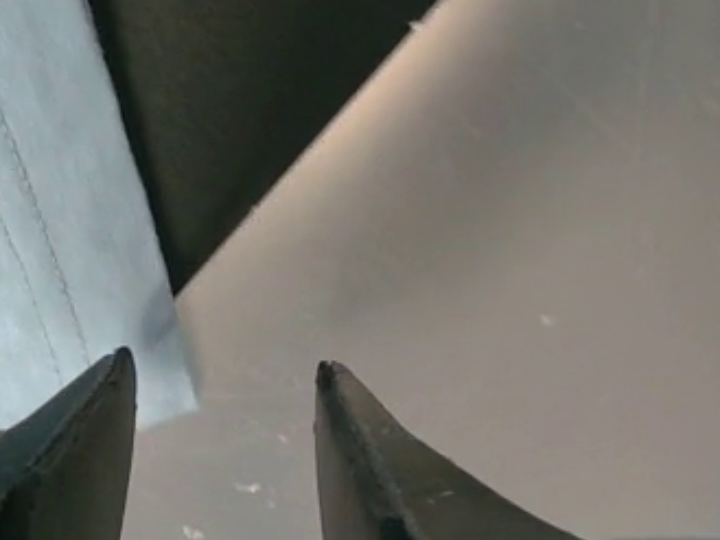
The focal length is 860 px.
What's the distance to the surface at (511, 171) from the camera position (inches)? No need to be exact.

It's about 6 inches away.

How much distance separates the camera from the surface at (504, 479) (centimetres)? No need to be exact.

Looks like 20 centimetres.

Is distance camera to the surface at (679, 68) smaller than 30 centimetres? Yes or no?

Yes

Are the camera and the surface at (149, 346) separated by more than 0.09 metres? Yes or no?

Yes

